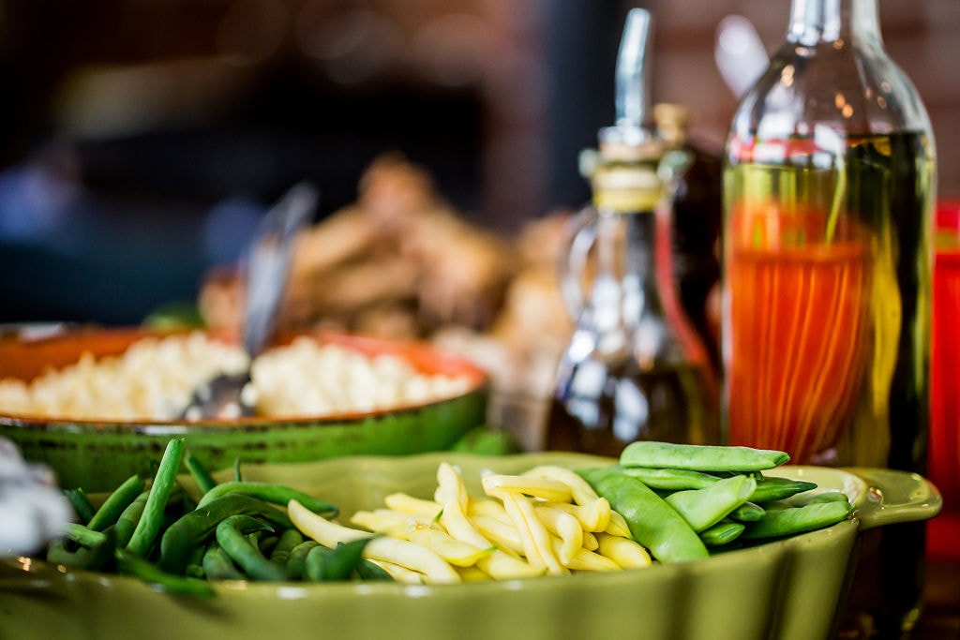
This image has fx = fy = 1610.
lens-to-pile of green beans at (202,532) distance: 575 millimeters
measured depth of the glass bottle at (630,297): 782 millimeters
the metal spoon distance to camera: 904 millimeters
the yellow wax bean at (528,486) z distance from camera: 595 millimeters
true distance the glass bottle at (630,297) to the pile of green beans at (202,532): 283 millimeters
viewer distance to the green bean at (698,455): 589 millimeters
